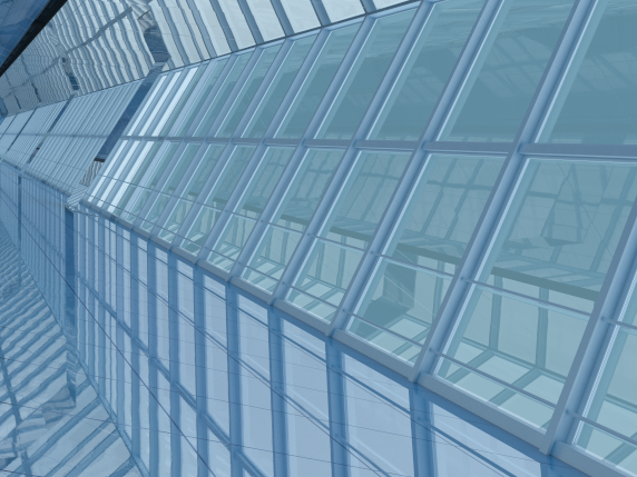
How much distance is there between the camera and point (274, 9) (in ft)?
49.3

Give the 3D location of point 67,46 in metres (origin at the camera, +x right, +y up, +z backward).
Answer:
(-6.13, 4.47, -22.70)

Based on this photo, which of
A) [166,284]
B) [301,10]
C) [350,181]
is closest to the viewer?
[166,284]

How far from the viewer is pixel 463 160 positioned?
37.9m

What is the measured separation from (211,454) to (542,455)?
123 inches

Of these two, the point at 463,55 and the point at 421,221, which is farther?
the point at 421,221

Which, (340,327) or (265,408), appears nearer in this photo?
(265,408)

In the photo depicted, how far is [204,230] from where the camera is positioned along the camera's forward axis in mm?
32006

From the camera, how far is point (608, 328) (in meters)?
7.45

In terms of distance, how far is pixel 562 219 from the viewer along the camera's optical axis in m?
42.3

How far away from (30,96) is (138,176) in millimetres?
16117

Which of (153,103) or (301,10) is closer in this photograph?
(301,10)

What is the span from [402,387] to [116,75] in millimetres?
25632

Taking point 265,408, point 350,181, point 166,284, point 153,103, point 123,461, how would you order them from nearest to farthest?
1. point 123,461
2. point 265,408
3. point 166,284
4. point 153,103
5. point 350,181

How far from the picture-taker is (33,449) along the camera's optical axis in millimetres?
4185

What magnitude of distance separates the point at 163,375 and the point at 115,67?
23775mm

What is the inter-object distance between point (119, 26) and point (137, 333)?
11.7 meters

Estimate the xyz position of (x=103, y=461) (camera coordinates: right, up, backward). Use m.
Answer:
(-0.88, -0.86, -4.29)

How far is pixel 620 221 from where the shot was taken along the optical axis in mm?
44598

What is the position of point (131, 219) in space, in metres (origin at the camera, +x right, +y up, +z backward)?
(-7.14, 0.69, -37.67)

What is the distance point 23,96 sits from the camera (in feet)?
174

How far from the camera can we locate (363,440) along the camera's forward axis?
20.0ft

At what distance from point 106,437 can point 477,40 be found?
799cm
